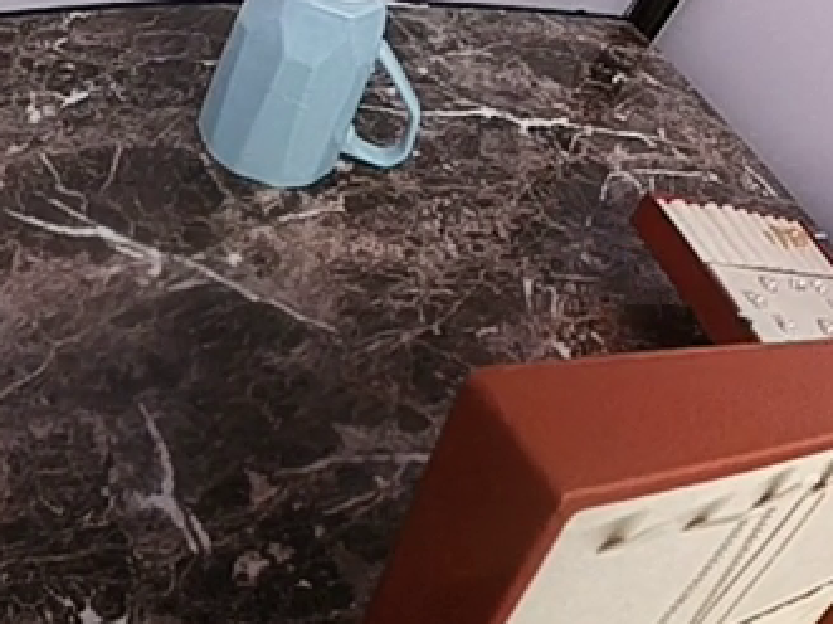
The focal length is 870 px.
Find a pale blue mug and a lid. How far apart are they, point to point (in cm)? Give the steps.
Pale blue mug: pixel (303, 51), depth ~ 39.4 cm
Lid: pixel (650, 542), depth ~ 17.9 cm
Gap across the image ~ 21.7 cm
Depth gap = 39.4 - 17.9 = 21.5 cm
Distance = sqrt(gap across the image**2 + depth gap**2) = sqrt(21.7**2 + 21.5**2) = 30.5 cm
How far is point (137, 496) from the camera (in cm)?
32.9
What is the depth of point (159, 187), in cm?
42.8
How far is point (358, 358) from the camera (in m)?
0.412
